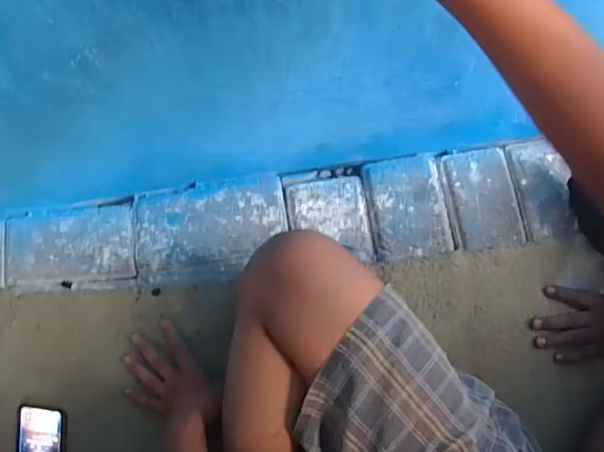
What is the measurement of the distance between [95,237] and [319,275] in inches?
13.85

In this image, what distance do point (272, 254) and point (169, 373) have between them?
21.1cm

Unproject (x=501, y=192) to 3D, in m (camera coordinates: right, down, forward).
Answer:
(0.284, -0.043, 0.688)

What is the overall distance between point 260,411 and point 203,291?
0.681 ft

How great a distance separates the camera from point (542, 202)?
68.6cm

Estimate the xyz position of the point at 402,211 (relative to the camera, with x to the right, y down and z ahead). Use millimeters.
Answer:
(135, -18, 680)

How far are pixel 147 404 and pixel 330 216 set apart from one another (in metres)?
0.340

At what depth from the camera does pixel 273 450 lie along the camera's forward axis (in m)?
0.500

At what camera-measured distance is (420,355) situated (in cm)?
49.5

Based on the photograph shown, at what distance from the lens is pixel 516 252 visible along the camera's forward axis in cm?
66.0

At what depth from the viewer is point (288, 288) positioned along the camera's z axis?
524 mm

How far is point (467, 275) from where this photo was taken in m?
0.650

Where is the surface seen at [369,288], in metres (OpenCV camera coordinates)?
(0.069, 0.063, 0.521)

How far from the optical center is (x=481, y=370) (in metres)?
0.611

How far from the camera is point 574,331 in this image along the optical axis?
61.6 cm

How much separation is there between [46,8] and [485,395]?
1.907 feet

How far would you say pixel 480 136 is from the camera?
691 mm
